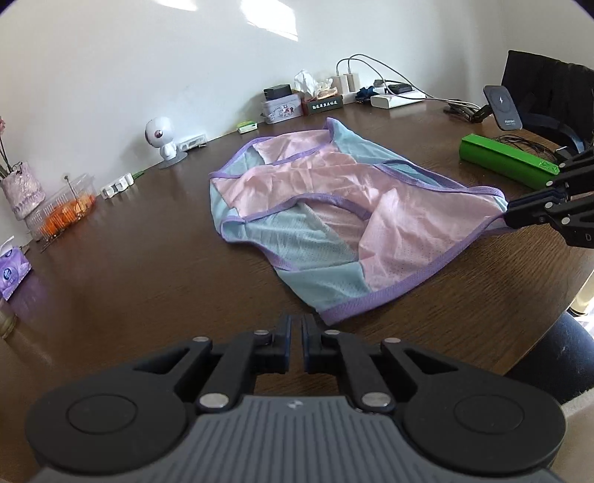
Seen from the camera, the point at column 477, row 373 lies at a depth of 61 mm.
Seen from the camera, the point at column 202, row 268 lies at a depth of 282 mm.
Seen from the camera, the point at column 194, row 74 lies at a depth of 618 mm.
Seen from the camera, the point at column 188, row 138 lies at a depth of 717 mm.
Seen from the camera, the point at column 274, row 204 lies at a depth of 336 mm.
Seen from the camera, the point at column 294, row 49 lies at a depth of 650 mm.
